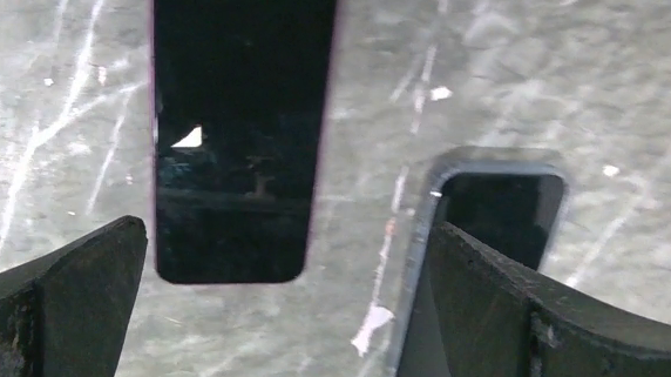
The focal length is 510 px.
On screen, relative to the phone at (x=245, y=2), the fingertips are lower.
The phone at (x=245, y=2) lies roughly 9.3 cm from the fingertips.
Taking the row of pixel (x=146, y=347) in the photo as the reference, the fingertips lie above it.
